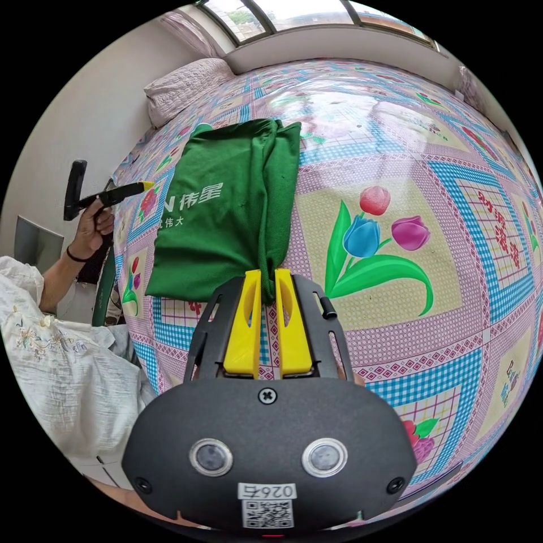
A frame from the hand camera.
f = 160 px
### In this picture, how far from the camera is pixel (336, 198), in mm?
Depth: 198 millimetres.

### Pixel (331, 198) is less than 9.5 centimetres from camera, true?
No

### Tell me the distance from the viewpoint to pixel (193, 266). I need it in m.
Around 0.228 metres.

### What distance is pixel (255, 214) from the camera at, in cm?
Estimated at 20.5 centimetres.

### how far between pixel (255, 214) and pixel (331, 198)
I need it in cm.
~11.0 centimetres

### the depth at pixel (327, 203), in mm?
Looks like 202 millimetres.

